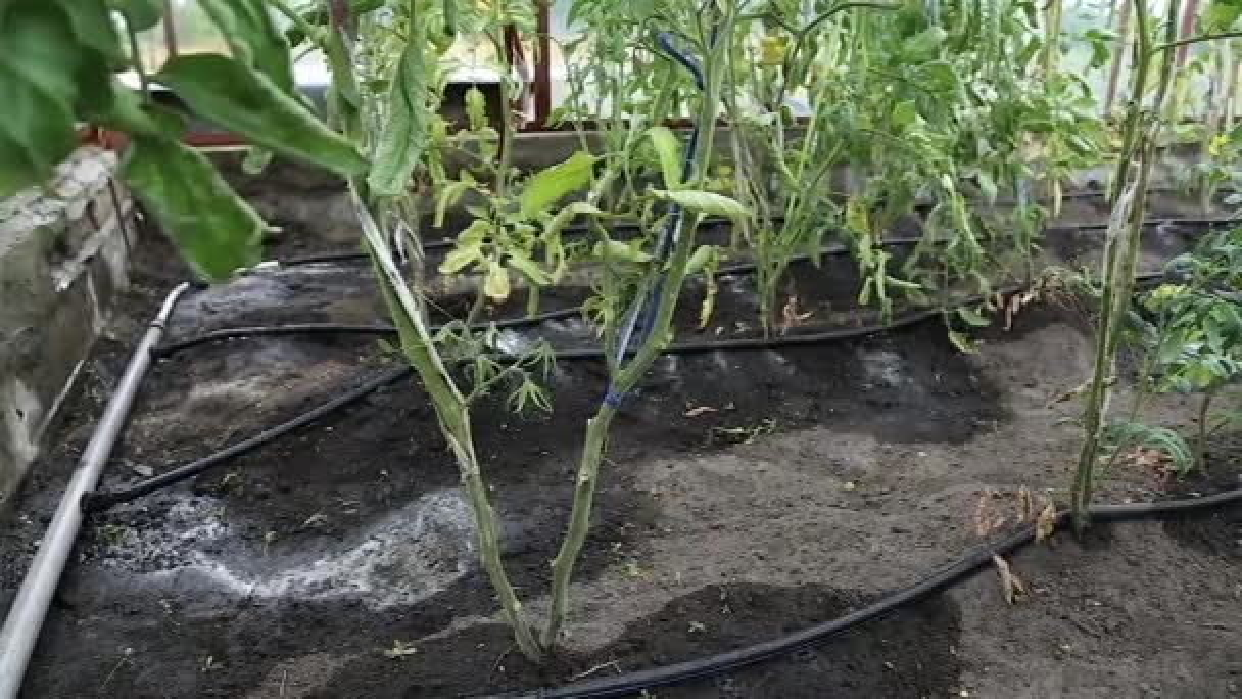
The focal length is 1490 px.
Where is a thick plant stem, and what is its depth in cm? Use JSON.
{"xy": [640, 360], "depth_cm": 160.6}
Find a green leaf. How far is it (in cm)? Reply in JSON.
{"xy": [258, 111], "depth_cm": 97.5}
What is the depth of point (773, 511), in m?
2.12
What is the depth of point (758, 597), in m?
1.90
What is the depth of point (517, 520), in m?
2.09
